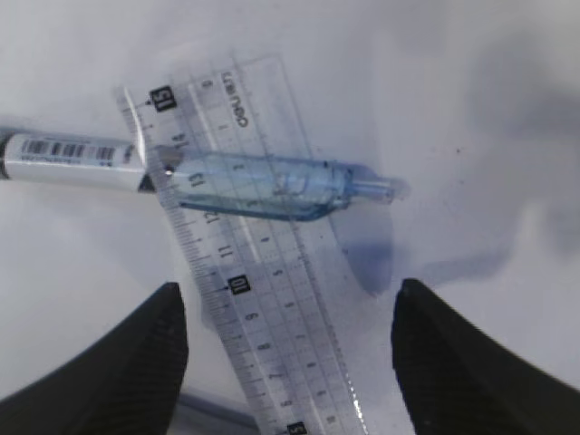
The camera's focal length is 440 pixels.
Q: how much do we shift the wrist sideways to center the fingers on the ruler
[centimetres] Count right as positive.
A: -1.0
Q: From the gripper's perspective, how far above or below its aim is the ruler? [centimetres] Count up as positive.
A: 0.8
